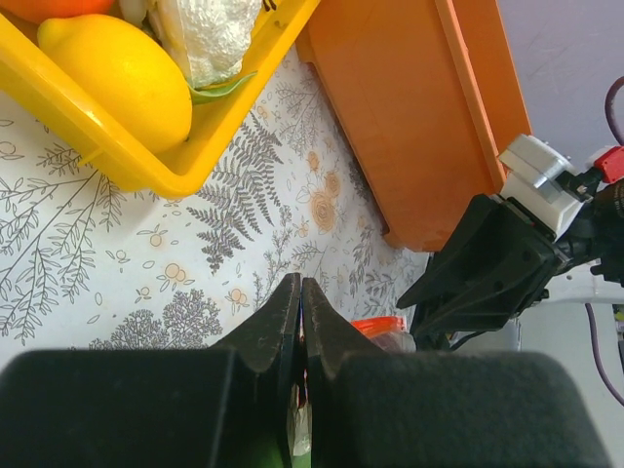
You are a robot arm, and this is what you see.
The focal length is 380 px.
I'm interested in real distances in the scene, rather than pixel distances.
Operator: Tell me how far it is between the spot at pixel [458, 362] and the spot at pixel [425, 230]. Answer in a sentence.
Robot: The distance from the spot at pixel [458, 362] to the spot at pixel [425, 230] is 45.5cm.
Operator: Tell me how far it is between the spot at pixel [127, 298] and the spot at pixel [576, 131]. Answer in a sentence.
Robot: The distance from the spot at pixel [127, 298] to the spot at pixel [576, 131] is 74.6cm.
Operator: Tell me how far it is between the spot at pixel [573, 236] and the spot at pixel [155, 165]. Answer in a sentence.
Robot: The distance from the spot at pixel [573, 236] to the spot at pixel [155, 165] is 31.8cm.
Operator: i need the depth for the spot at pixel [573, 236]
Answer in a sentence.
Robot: From where the picture was taken, the spot at pixel [573, 236] is about 30.7cm away.
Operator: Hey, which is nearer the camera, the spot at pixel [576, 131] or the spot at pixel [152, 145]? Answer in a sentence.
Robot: Looking at the spot at pixel [576, 131] and the spot at pixel [152, 145], the camera sits closer to the spot at pixel [152, 145].
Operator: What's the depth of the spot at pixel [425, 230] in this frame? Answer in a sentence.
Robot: The camera is separated from the spot at pixel [425, 230] by 46.7cm.
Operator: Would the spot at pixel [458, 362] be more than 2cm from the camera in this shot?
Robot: Yep.
